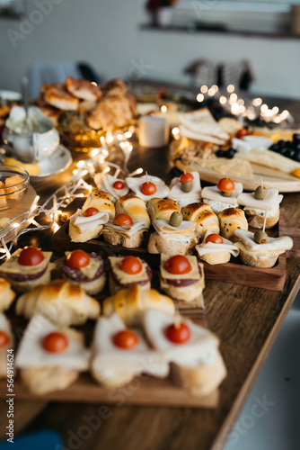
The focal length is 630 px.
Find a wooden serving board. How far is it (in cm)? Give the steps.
Position in the image: (153, 259)
Endpoints: (56, 234), (284, 279)
Span in pixels = sqrt((284 - 56)^2 + (279 - 234)^2) = 232 px
Real span: about 27.1 cm
Distance = focal length * real span / span in pixels = 630 * 27.1 / 232 = 73.6 cm
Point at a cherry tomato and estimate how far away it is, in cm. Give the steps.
Position in the image: (178, 265)
Endpoints: (164, 264), (190, 265)
Span in pixels = sqrt((190 - 164)^2 + (265 - 264)^2) = 26 px
Real span: about 2.8 cm
Distance = focal length * real span / span in pixels = 630 * 2.8 / 26 = 67.8 cm
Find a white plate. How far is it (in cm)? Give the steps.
Position in the image: (54, 163)
Endpoints: (30, 179), (69, 151)
Span in pixels = sqrt((69 - 30)^2 + (179 - 151)^2) = 48 px
Real span: about 7.9 cm
Distance = focal length * real span / span in pixels = 630 * 7.9 / 48 = 103.7 cm
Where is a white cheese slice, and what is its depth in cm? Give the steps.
Position in the image: (122, 355)
Endpoints: (94, 335), (167, 373)
Span in pixels = sqrt((167 - 94)^2 + (373 - 335)^2) = 82 px
Real span: about 7.4 cm
Distance = focal length * real span / span in pixels = 630 * 7.4 / 82 = 56.9 cm
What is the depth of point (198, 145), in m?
1.083
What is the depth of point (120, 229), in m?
0.756
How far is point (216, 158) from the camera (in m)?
1.018
